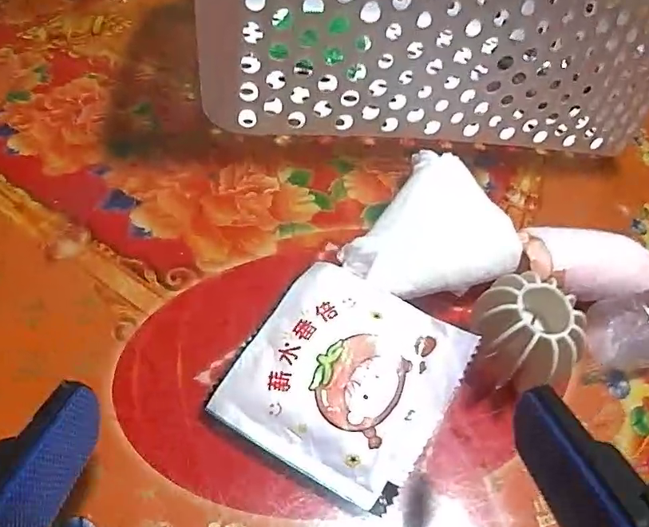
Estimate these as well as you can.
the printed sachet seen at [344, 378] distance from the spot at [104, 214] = 5.0 inches
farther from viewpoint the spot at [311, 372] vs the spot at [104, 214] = the spot at [104, 214]
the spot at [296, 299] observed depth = 6.5 inches
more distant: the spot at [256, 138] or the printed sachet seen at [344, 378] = the spot at [256, 138]
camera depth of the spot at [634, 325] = 7.1 inches
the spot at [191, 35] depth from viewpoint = 12.6 inches
